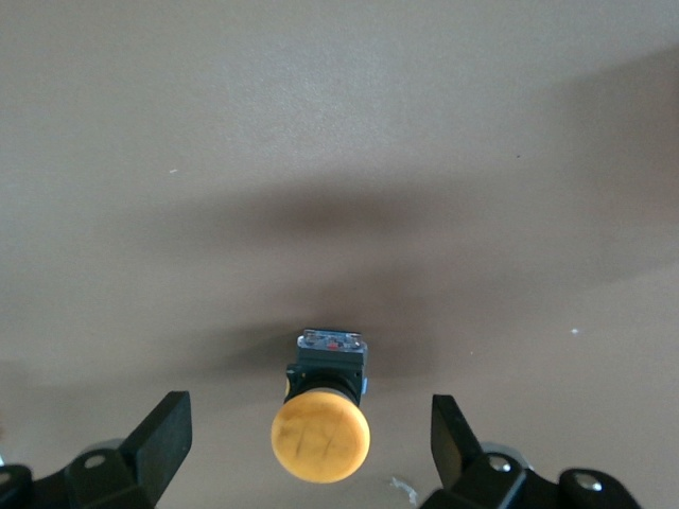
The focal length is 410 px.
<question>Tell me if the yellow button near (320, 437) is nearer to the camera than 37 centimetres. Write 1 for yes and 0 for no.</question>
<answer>1</answer>
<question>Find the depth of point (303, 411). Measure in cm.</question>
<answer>Roughly 15.7 centimetres from the viewpoint.</answer>
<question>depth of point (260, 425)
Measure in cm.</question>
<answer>24.6 centimetres.</answer>
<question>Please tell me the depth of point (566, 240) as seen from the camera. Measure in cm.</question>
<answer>About 22.4 centimetres.</answer>
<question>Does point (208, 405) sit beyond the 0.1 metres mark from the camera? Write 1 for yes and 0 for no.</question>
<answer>1</answer>
